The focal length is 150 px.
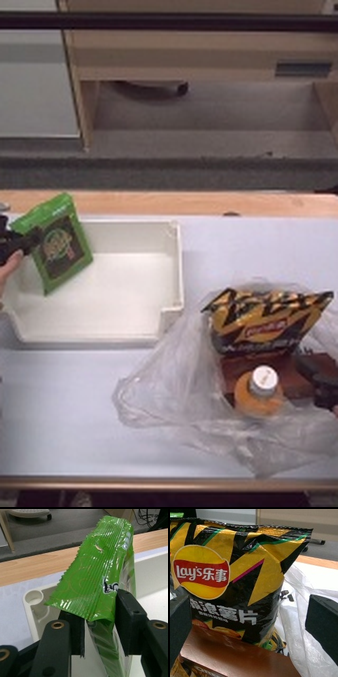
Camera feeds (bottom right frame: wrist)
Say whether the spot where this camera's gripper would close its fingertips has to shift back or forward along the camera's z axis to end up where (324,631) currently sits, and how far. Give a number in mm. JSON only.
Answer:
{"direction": "back", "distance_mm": 26}

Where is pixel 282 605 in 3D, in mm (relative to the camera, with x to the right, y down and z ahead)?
(31, 14, 176)

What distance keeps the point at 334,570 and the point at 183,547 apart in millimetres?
412

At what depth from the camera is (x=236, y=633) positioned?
0.185 meters

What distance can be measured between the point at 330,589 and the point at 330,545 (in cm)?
191.0

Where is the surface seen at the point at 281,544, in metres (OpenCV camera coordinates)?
(0.019, -0.035, 0.111)

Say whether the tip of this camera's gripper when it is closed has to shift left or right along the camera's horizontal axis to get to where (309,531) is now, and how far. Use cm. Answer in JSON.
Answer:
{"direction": "right", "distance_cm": 4.3}

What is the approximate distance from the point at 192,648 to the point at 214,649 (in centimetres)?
2.7

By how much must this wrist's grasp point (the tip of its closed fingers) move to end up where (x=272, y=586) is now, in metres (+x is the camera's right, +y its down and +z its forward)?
(0.020, -0.014, 0.016)

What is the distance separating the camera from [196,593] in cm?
15.6

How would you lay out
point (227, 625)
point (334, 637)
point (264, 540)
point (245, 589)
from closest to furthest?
point (334, 637), point (264, 540), point (245, 589), point (227, 625)

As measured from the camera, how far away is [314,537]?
1.405m

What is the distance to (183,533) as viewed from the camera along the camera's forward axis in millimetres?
125

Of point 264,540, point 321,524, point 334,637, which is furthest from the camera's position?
point 321,524

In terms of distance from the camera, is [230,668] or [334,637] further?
[230,668]

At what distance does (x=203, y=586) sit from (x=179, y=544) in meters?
0.045

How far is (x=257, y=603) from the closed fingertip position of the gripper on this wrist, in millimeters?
31

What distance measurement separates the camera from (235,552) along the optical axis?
0.120m

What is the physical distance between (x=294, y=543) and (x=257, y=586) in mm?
44

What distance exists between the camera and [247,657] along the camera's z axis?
177 mm

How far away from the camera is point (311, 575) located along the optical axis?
41.4 centimetres

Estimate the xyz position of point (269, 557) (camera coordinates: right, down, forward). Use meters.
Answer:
(0.011, -0.027, 0.116)

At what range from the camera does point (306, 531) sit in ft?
0.368

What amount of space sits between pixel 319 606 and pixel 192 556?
0.108m

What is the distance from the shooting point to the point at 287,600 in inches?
7.12

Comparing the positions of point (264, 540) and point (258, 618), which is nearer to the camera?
point (264, 540)
